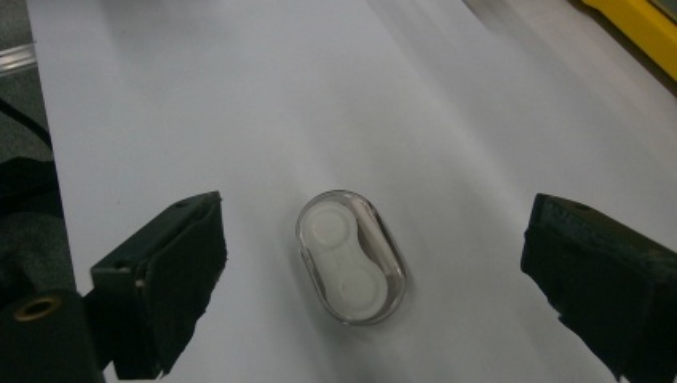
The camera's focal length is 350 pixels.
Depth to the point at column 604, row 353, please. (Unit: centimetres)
That's 6.9 centimetres.
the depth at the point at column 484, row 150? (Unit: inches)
Roughly 8.0 inches.
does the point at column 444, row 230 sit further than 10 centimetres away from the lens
yes
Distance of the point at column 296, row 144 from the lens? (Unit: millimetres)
Looks like 202 millimetres.
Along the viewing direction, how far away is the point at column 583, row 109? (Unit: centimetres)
21.6 centimetres.
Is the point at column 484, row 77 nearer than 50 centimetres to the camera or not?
yes
